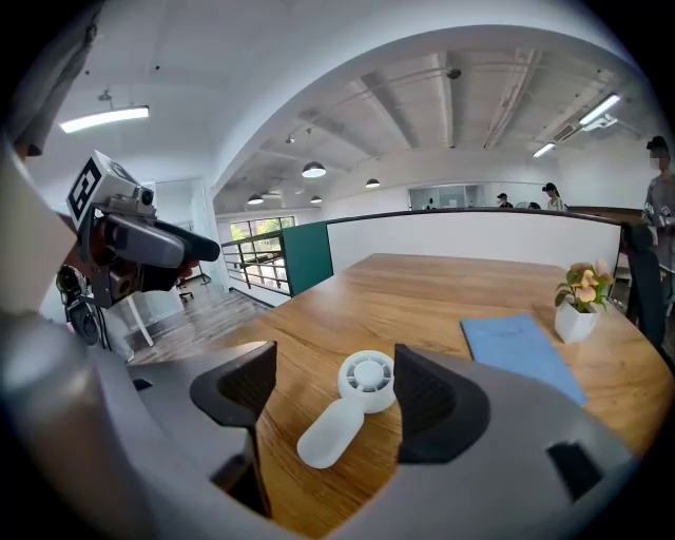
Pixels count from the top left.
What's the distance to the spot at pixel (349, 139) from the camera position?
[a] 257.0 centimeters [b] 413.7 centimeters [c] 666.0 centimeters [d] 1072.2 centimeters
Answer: b
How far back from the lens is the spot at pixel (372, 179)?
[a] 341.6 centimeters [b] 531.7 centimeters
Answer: b
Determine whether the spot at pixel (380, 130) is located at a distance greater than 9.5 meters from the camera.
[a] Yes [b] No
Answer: b
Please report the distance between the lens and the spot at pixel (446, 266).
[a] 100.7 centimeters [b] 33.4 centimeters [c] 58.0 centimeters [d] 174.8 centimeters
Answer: c
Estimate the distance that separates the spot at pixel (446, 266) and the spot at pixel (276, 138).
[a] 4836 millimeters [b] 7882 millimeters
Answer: a
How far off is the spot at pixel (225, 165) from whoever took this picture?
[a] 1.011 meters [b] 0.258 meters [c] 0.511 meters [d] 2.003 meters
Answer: d
